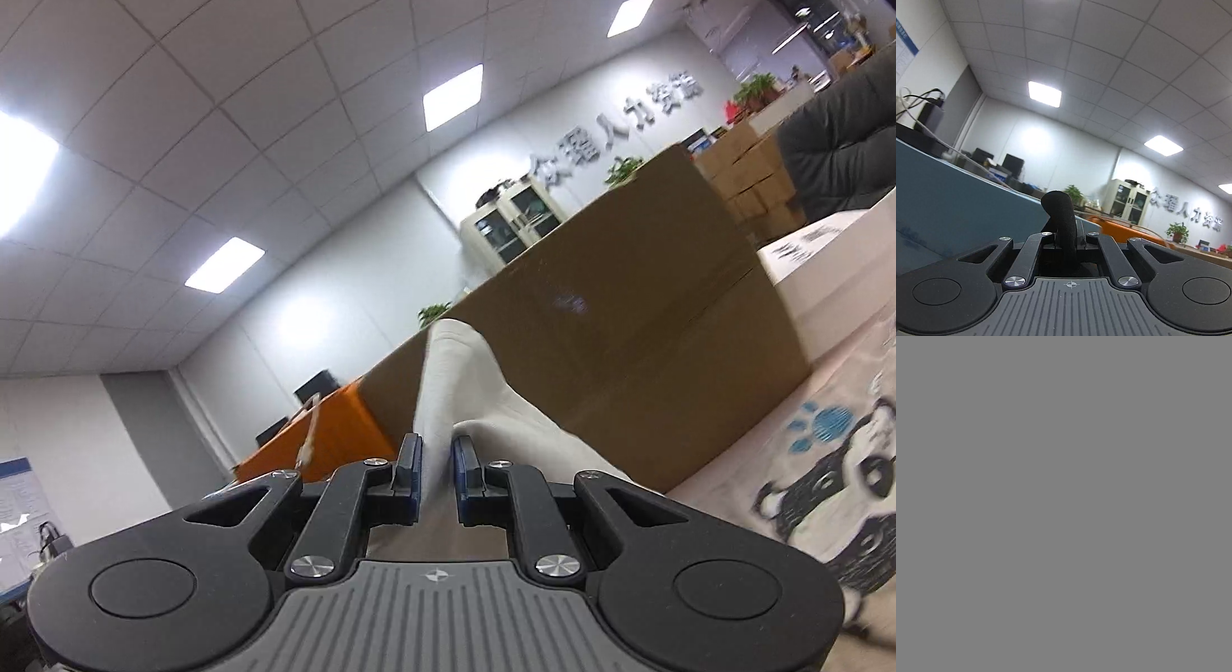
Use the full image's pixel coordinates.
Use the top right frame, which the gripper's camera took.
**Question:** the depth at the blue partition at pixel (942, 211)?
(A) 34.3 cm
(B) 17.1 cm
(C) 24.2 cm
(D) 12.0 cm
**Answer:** C

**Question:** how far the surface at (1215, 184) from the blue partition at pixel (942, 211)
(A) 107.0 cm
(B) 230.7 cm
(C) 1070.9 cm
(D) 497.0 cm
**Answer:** D

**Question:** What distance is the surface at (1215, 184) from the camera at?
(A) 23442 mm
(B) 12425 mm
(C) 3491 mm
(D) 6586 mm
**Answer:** C

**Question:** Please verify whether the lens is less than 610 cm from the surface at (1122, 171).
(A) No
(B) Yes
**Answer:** B

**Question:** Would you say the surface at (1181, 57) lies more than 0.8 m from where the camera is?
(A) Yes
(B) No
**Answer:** A

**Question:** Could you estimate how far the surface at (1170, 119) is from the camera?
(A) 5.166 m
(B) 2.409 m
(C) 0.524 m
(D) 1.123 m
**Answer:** B

